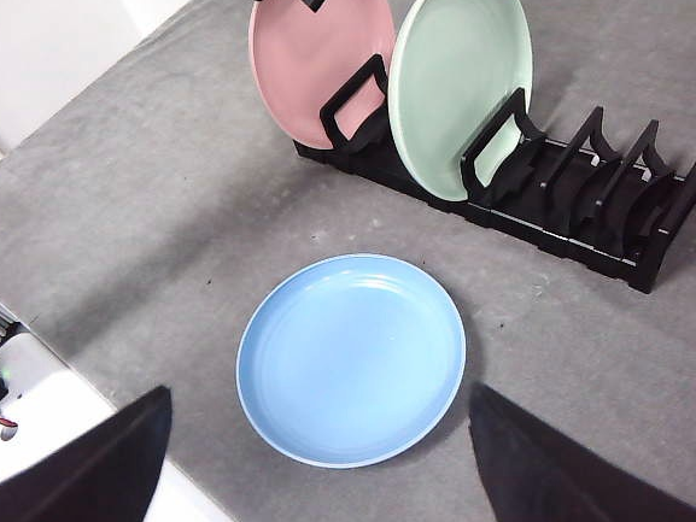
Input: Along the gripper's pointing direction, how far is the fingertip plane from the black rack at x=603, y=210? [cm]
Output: 31.5 centimeters
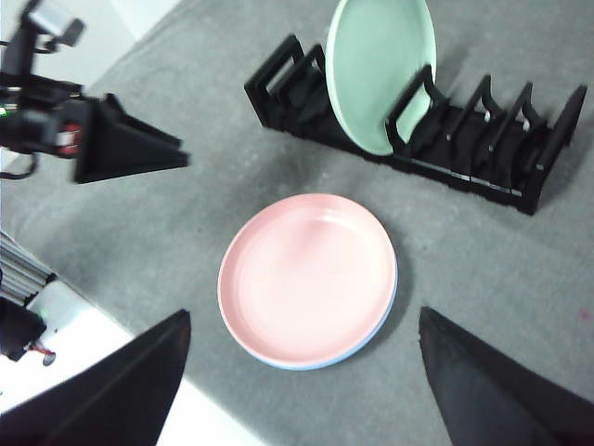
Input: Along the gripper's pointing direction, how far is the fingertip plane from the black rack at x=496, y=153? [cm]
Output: 33.3 centimeters
